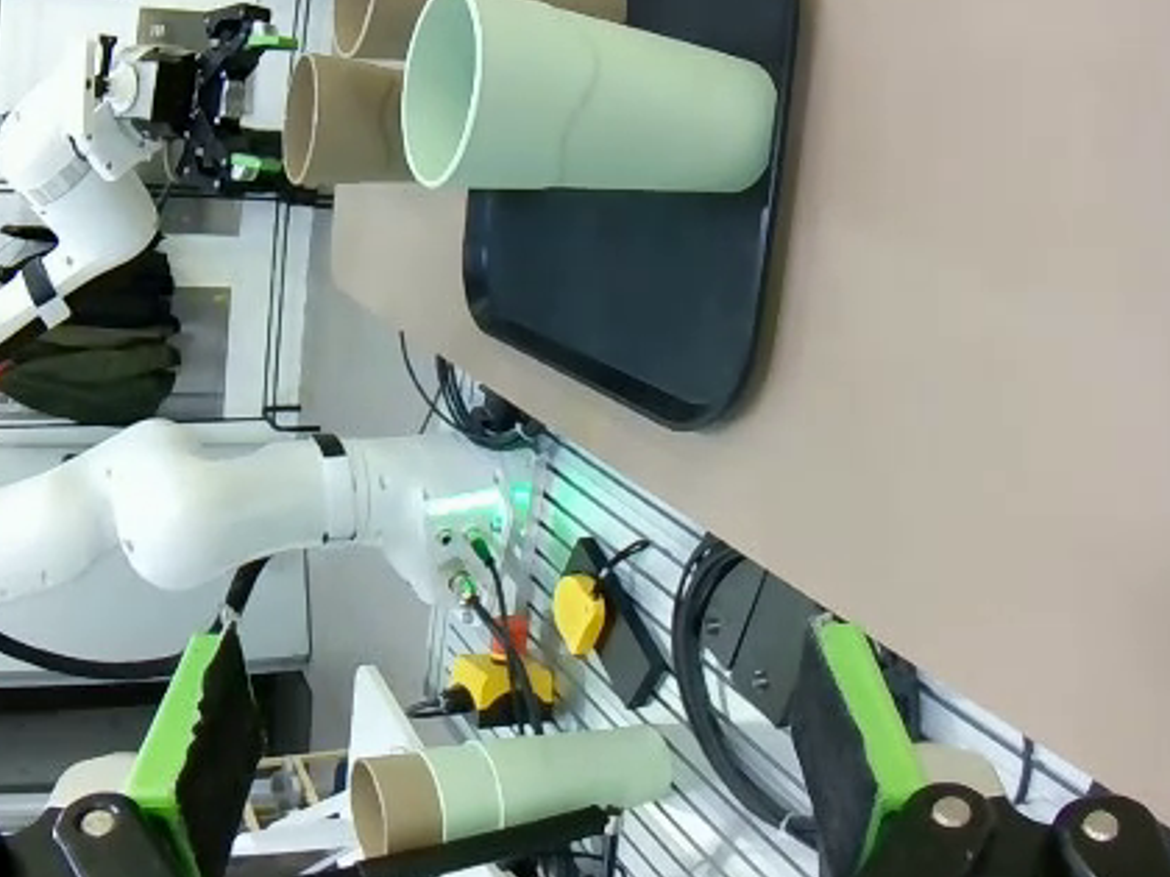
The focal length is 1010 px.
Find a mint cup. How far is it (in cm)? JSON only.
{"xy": [527, 93], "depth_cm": 38.2}
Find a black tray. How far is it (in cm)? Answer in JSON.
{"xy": [633, 293], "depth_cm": 56.7}
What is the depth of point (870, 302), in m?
0.40
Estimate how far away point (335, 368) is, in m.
4.16
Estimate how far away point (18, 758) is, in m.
5.15
